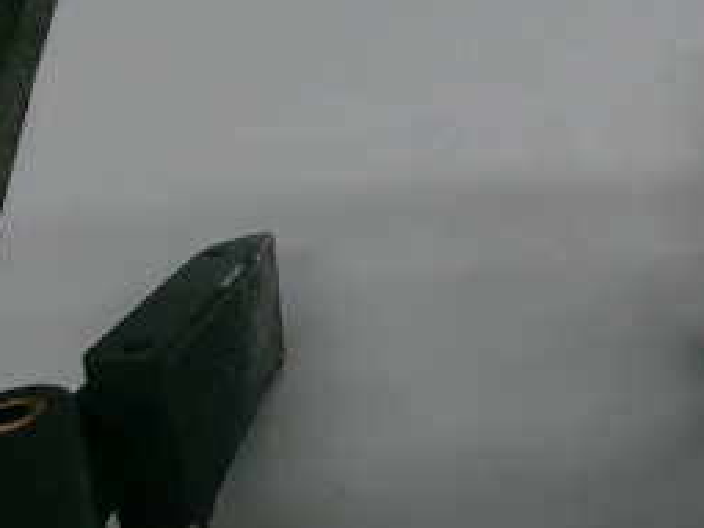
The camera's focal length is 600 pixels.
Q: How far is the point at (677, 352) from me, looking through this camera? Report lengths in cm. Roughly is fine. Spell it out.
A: ten centimetres
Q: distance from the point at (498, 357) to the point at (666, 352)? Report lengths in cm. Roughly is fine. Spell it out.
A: three centimetres
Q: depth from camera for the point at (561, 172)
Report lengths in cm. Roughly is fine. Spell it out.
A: eleven centimetres
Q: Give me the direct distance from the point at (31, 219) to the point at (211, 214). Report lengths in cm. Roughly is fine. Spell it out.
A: four centimetres
